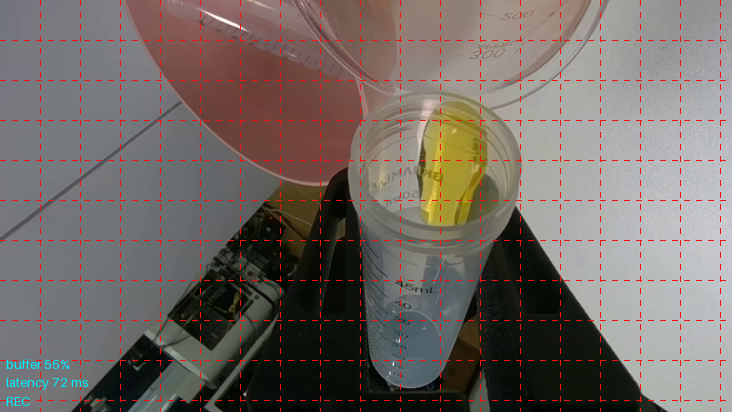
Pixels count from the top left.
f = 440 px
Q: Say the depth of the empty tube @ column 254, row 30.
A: 0.226 m
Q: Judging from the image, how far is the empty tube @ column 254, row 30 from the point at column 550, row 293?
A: 0.202 m
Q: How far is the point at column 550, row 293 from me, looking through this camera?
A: 0.083 m
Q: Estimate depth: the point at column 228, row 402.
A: 2.419 m
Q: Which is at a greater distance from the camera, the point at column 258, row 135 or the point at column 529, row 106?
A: the point at column 258, row 135
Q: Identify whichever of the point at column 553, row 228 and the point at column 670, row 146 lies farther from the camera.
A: the point at column 553, row 228
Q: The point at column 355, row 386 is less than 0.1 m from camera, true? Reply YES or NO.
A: YES
